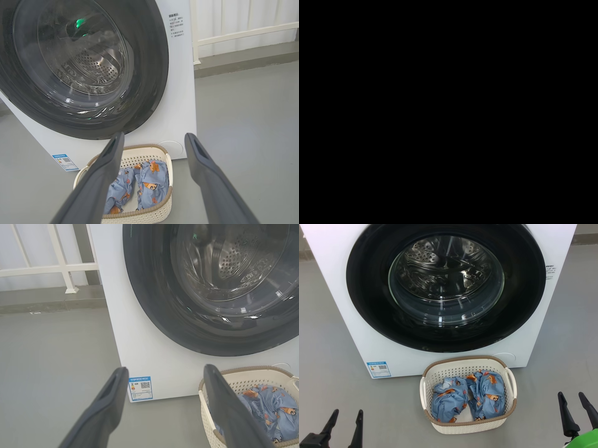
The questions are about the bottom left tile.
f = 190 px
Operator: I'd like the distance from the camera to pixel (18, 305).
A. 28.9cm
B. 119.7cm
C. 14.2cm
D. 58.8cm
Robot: B
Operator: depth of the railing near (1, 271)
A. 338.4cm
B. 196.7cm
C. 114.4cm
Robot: C
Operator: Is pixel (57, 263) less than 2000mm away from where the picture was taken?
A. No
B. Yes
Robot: B
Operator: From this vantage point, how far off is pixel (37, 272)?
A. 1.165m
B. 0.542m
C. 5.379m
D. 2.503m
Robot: A
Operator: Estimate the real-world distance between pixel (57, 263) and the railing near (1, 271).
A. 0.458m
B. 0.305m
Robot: B
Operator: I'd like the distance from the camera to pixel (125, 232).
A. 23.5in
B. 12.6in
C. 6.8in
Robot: B
